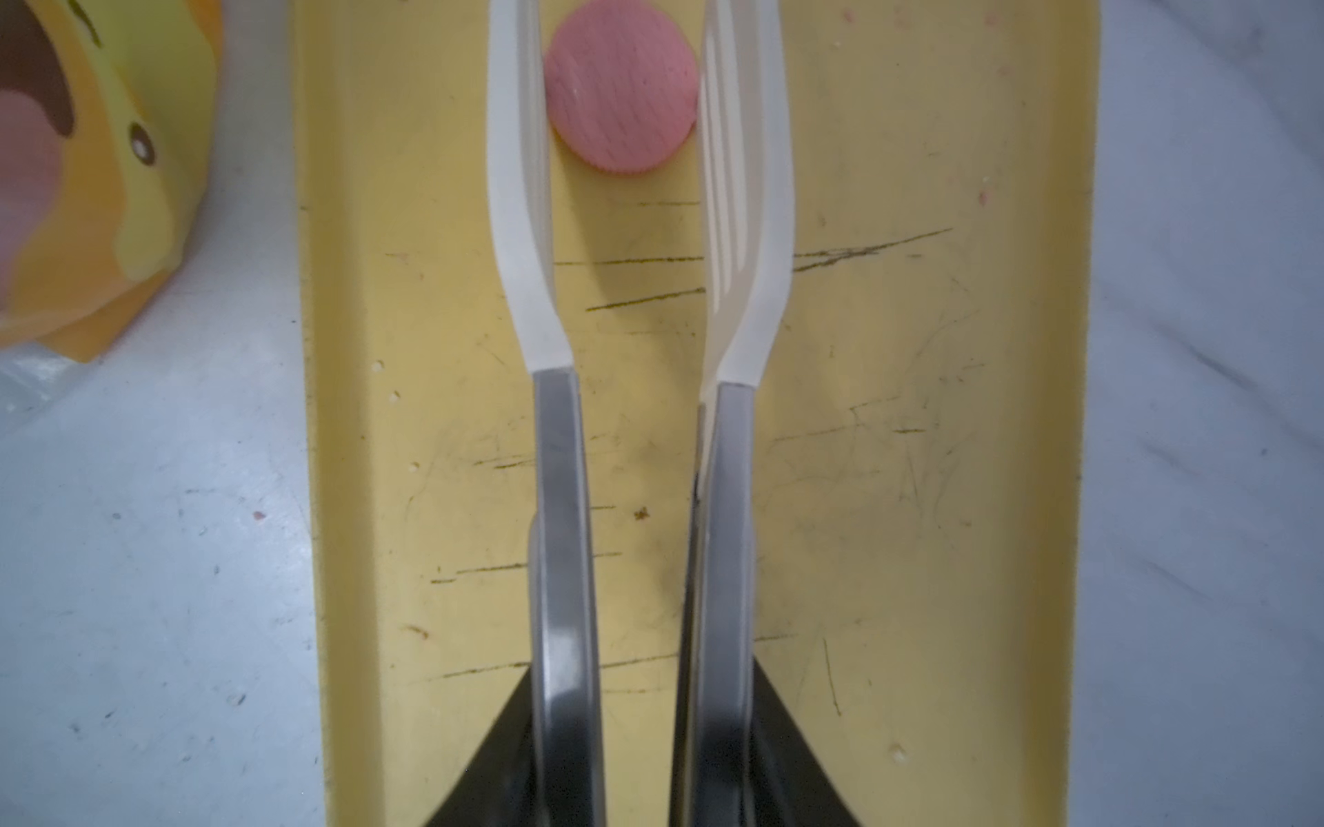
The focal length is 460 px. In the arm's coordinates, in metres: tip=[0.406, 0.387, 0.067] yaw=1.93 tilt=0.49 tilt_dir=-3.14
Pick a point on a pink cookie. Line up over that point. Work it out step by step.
Pink cookie: pixel (618, 64)
Spot straight below the gripper: (619, 599)
Gap right in the picture ≈ -0.003 m
Gap up in the picture ≈ 0.138 m
Picture right, in the arm's axes = (cos(yaw), sin(yaw)) = (cos(1.93), sin(1.93)) = (-0.352, 0.936)
Picture up, in the arm's axes = (-sin(yaw), cos(yaw)) = (-0.936, -0.352)
Move = gap right × picture right + gap up × picture up = -0.003 × (-0.352, 0.936) + 0.138 × (-0.936, -0.352) = (-0.128, -0.051) m
New position = tip + move = (0.406, 0.387) + (-0.128, -0.051) = (0.278, 0.336) m
Length of the move = √((-0.128)² + (-0.051)²) = 0.138 m
Lined up to begin with (within 0.02 m)? 0.138 ≥ 0.02, so no
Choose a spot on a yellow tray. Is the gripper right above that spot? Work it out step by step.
Yellow tray: pixel (917, 463)
Spot straight below the gripper: (619, 599)
Gap right in the picture ≈ 0.094 m
Gap up in the picture ≈ 0.036 m
Picture right, in the arm's axes = (cos(yaw), sin(yaw)) = (cos(1.93), sin(1.93)) = (-0.352, 0.936)
Picture up, in the arm's axes = (-sin(yaw), cos(yaw)) = (-0.936, -0.352)
Move = gap right × picture right + gap up × picture up = 0.094 × (-0.352, 0.936) + 0.036 × (-0.936, -0.352) = (-0.067, 0.075) m
New position = tip + move = (0.406, 0.387) + (-0.067, 0.075) = (0.339, 0.462) m
Length of the move = √((-0.067)² + 0.075²) = 0.101 m
Lined up (within 0.02 m)? 0.101 ≥ 0.02, so no
